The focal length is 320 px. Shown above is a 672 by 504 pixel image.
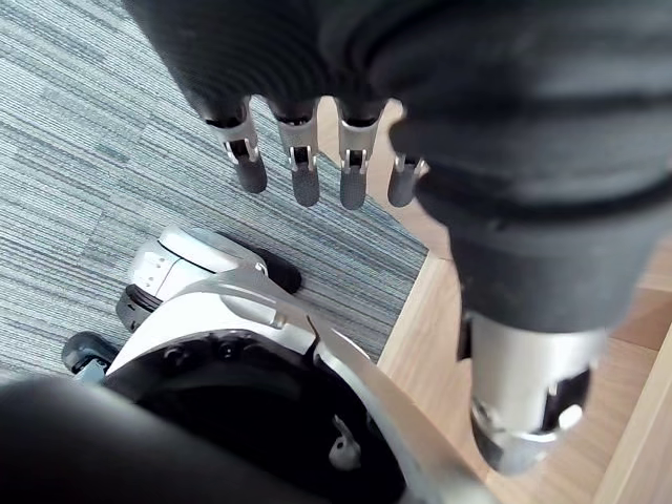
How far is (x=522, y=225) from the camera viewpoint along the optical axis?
47mm

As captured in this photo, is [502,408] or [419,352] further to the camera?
[419,352]

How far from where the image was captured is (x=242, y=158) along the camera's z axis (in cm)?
14.3

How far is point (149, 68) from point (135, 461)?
2.151 feet

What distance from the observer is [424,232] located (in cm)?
59.6

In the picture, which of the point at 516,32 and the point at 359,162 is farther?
the point at 359,162

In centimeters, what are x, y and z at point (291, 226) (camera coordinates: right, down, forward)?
(-10.5, -7.0, 62.2)

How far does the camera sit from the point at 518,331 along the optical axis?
5.8 centimetres

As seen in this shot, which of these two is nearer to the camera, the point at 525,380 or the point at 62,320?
the point at 525,380

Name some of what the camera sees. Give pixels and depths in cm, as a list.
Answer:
- carpet [85,159]: 51.2 cm

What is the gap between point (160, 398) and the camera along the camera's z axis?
134mm

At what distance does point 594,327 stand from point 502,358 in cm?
1.6

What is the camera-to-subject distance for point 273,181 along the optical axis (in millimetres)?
603

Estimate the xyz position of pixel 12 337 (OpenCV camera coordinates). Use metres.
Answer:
(-0.533, 0.121, 0.505)

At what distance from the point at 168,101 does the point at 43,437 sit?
2.048ft

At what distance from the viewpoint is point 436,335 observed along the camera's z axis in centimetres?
67.3

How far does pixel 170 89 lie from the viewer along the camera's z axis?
538 mm
